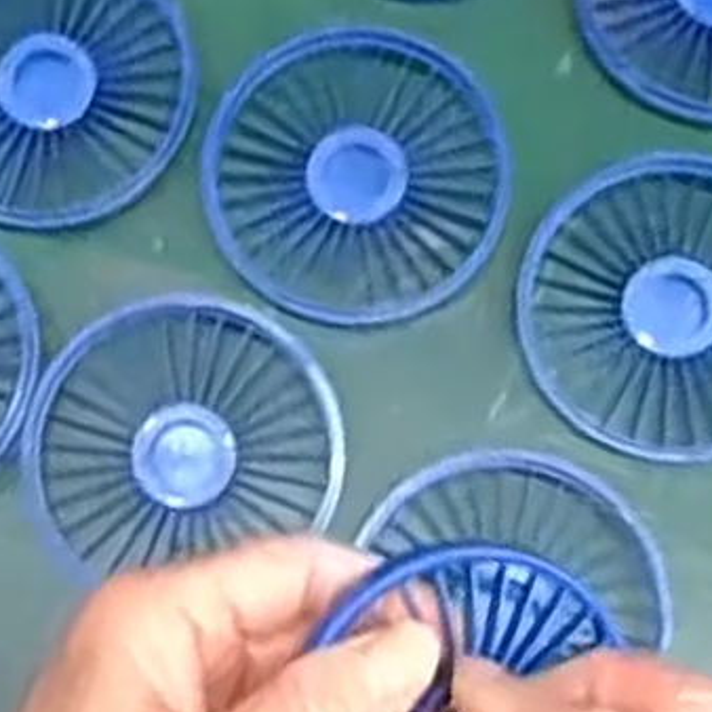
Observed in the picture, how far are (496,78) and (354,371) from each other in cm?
10.0

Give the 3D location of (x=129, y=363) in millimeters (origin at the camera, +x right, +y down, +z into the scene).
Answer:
(-64, 2, 425)

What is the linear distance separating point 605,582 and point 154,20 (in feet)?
0.696

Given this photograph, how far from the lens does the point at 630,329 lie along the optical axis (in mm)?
437

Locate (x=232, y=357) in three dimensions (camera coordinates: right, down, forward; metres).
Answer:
(-0.035, 0.000, 0.426)

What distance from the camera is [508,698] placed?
0.328 metres

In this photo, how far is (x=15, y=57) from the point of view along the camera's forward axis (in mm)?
449

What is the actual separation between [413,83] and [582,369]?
0.097 m

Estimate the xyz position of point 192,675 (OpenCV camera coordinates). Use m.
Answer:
(-0.036, 0.071, 0.331)

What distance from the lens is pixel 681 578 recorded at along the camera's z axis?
0.429 meters

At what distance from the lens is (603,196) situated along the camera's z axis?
444mm

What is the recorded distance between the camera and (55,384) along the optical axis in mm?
423

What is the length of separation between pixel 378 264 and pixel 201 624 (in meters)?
0.146

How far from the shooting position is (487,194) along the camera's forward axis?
442 mm

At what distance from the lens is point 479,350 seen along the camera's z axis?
1.448 feet

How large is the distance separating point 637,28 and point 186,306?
162mm

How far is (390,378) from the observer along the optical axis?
1.444 ft

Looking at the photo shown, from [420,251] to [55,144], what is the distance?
0.369 ft
